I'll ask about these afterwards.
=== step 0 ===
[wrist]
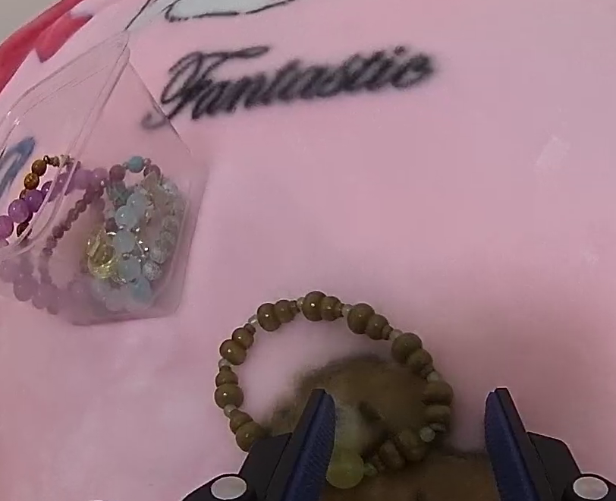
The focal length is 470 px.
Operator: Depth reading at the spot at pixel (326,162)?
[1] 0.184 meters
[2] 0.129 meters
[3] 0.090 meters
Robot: [1] 0.184 meters
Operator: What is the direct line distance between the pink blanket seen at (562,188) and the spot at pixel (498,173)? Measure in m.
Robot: 0.023 meters
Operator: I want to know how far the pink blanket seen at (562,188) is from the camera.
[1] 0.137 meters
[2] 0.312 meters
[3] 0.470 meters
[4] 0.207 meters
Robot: [1] 0.137 meters
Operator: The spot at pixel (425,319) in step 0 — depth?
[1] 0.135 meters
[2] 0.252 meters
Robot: [1] 0.135 meters
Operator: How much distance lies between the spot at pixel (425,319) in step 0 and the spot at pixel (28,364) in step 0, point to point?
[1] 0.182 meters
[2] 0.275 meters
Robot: [1] 0.182 meters
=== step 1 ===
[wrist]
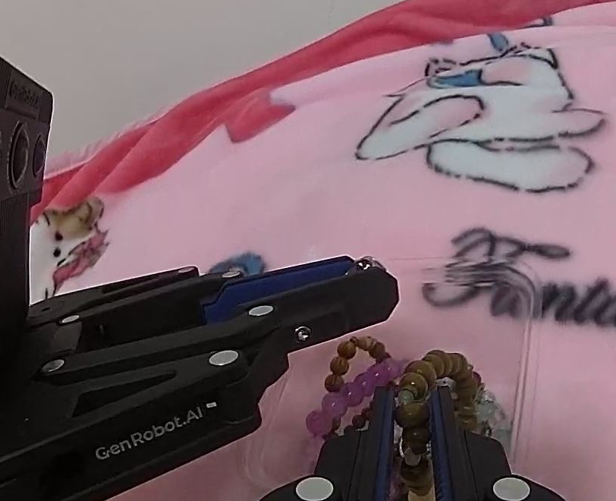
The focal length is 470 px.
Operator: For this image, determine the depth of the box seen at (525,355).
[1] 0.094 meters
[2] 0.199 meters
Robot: [2] 0.199 meters
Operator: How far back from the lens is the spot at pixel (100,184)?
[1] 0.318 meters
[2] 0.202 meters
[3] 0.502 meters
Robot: [3] 0.502 meters
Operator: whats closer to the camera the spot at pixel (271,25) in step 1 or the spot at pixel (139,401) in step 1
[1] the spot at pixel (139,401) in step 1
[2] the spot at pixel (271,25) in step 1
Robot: [1] the spot at pixel (139,401) in step 1
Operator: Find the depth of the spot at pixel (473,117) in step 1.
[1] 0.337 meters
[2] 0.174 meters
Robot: [1] 0.337 meters
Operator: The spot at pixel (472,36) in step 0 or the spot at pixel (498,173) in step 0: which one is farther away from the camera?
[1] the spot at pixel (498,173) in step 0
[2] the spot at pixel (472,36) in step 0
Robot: [2] the spot at pixel (472,36) in step 0
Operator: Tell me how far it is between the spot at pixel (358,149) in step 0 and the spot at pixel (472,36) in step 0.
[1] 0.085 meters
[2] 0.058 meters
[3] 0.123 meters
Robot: [1] 0.085 meters
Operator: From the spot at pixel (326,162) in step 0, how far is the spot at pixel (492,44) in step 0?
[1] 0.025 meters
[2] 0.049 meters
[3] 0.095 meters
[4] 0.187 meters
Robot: [3] 0.095 meters
